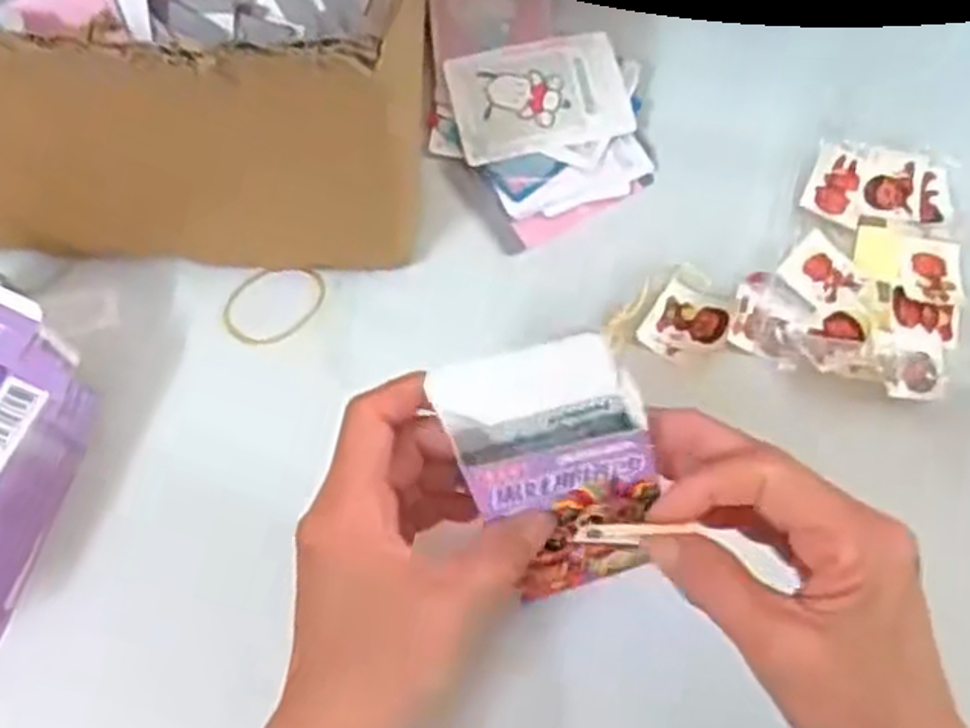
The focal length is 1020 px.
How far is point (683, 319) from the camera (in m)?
0.481
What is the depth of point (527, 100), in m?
0.520
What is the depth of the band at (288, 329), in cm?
48.4
